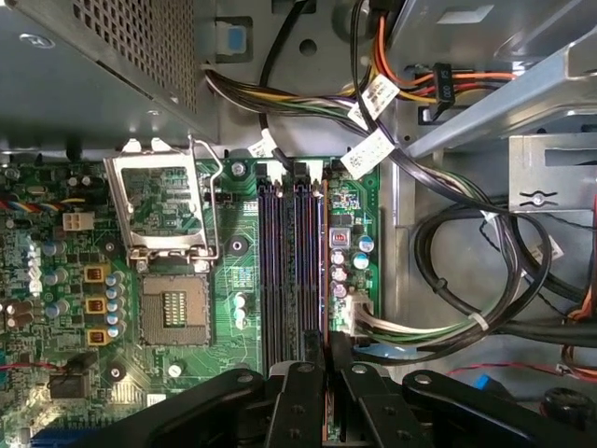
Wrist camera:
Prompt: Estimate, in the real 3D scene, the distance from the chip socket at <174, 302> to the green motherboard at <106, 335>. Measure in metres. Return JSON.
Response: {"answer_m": 0.043}

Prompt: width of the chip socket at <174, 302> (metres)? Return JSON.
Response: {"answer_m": 0.040}

